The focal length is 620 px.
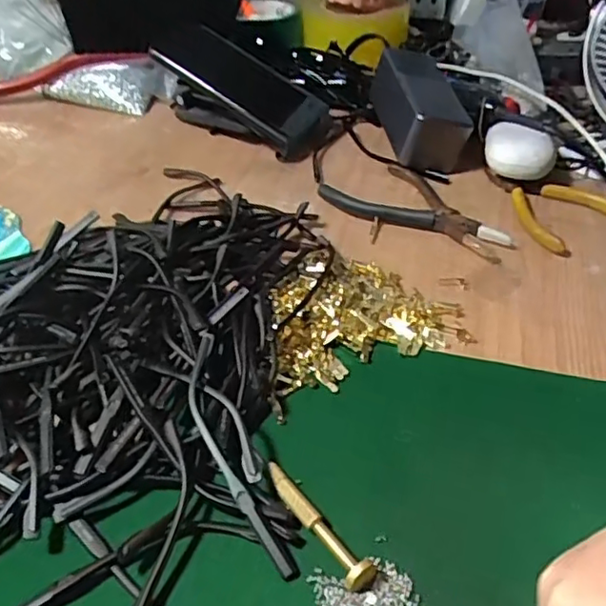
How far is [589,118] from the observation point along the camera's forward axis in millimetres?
568

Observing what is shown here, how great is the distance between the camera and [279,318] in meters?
0.39

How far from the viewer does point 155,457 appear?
313mm

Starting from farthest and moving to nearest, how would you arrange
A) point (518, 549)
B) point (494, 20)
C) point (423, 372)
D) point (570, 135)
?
point (494, 20), point (570, 135), point (423, 372), point (518, 549)

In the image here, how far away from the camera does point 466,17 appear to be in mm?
704

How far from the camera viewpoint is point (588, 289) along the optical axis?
1.377ft

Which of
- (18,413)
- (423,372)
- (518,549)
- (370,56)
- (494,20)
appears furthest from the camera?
(370,56)

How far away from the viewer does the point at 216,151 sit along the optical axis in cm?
59.9

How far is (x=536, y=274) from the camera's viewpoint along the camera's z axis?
43.7 centimetres

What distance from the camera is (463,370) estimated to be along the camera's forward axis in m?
0.37

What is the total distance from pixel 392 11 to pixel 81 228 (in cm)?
50.1

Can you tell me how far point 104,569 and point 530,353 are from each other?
10.34 inches

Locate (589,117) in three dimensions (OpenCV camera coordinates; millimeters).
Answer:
(262, -170, 568)

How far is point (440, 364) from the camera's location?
37.0 centimetres

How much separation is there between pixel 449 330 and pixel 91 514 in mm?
231

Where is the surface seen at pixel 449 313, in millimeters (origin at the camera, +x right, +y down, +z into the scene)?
(95, 7, 401)

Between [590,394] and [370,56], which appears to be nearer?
[590,394]

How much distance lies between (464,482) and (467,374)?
71mm

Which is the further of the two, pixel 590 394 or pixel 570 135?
pixel 570 135

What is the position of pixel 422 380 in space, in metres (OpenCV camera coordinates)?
(0.070, 0.045, 0.361)

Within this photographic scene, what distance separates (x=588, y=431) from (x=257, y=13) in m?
0.64

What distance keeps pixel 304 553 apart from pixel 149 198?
336mm

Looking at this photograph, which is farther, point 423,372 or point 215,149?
point 215,149
